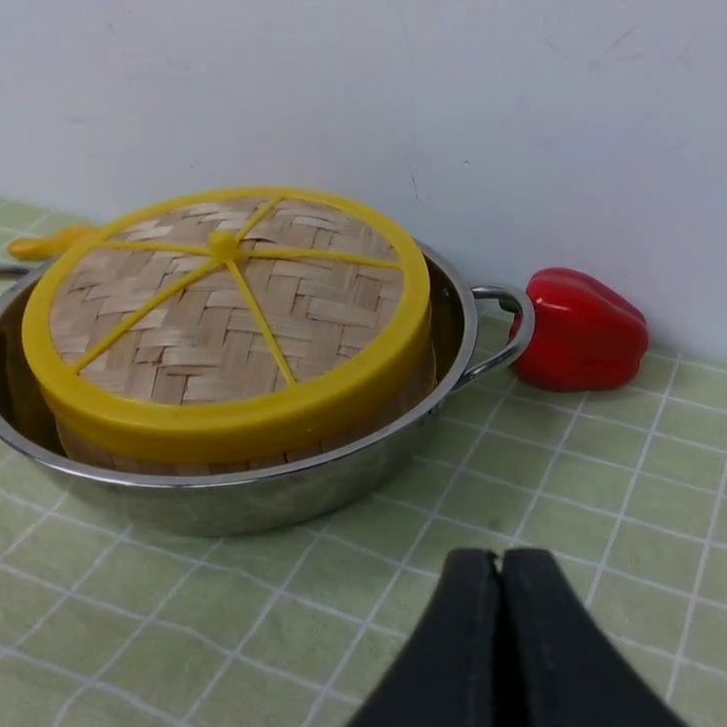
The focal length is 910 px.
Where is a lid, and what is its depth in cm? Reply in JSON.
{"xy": [227, 314], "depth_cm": 47.6}
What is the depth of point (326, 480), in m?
0.45
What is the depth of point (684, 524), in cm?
50.3
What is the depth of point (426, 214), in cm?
64.6
